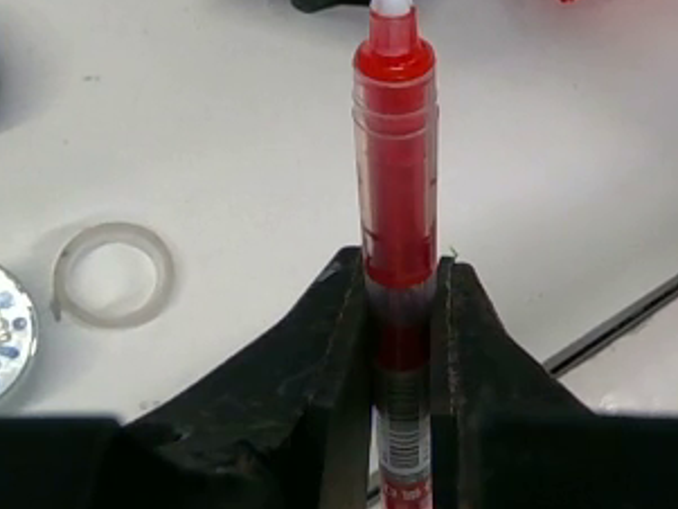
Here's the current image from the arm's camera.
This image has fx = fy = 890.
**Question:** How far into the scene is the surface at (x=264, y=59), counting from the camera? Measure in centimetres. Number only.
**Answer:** 47.4

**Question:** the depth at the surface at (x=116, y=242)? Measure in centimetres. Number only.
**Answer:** 43.5

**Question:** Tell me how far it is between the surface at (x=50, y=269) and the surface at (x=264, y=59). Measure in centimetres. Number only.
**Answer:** 15.1

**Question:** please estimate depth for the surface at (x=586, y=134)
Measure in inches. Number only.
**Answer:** 21.1

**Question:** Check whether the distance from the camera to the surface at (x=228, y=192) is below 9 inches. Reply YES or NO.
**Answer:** NO

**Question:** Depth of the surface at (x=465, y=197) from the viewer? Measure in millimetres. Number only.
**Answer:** 502

